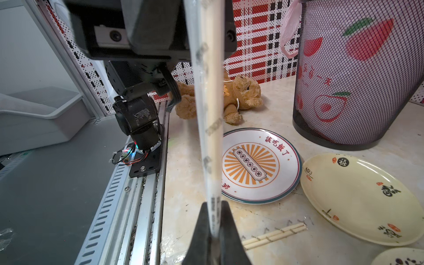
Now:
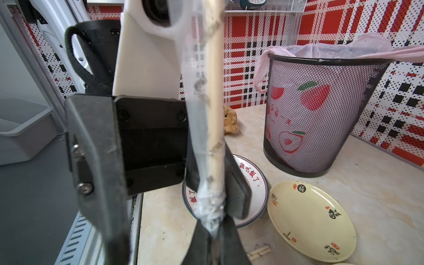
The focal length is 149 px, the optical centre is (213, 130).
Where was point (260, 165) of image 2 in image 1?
[289, 139]
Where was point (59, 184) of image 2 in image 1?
[91, 160]
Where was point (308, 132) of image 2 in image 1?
[355, 92]
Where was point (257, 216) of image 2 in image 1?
[288, 191]
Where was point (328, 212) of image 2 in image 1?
[381, 189]
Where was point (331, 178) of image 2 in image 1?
[383, 151]
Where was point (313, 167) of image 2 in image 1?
[359, 137]
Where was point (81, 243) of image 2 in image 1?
[111, 211]
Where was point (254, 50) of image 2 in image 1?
[278, 12]
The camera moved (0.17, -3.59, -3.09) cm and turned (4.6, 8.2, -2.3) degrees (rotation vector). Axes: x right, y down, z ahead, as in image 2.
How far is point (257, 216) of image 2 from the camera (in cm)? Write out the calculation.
Same point in image 1: (288, 191)
Lens distortion: small, but non-square pixels can throw off triangulation
Estimated depth ~ 29.1 cm
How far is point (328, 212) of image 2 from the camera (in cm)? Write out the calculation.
Same point in image 1: (381, 189)
Lens distortion: small, but non-square pixels can throw off triangulation
Estimated depth ~ 31.0 cm
